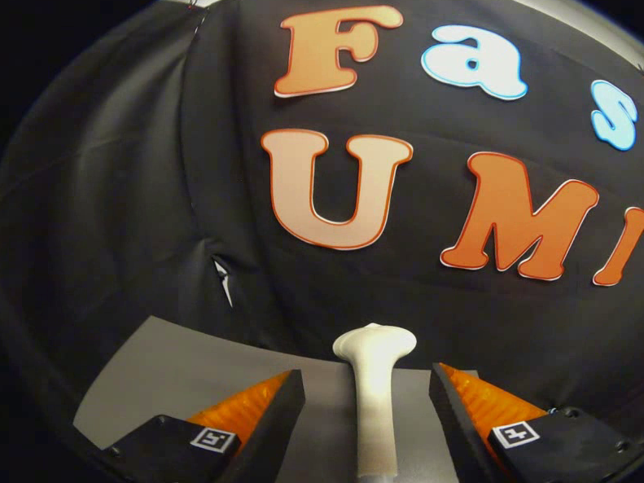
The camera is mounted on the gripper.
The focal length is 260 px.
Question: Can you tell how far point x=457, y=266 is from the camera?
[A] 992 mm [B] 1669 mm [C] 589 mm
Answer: [C]

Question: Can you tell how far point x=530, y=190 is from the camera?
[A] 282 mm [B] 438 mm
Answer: [B]

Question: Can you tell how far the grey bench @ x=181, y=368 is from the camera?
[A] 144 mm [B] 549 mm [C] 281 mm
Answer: [C]

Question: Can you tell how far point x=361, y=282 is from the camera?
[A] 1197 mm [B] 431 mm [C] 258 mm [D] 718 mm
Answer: [D]

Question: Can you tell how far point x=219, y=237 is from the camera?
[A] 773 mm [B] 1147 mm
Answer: [A]

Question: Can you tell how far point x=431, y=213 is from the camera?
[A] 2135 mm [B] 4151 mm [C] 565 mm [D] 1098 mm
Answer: [C]

